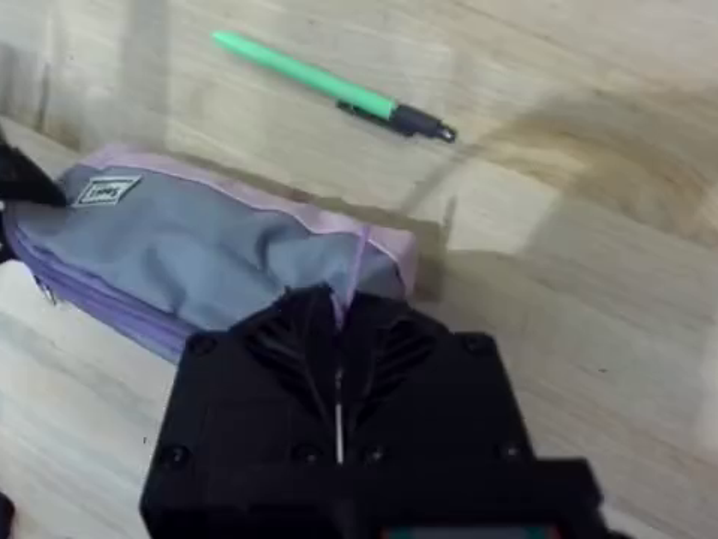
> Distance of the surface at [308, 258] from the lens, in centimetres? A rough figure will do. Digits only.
23
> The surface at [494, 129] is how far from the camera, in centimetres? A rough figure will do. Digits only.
27
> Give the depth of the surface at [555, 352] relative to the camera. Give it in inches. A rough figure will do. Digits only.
11
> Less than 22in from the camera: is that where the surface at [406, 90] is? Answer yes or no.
yes
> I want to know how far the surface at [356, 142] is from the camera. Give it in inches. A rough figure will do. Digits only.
12
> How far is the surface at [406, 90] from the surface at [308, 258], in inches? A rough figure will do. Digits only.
4
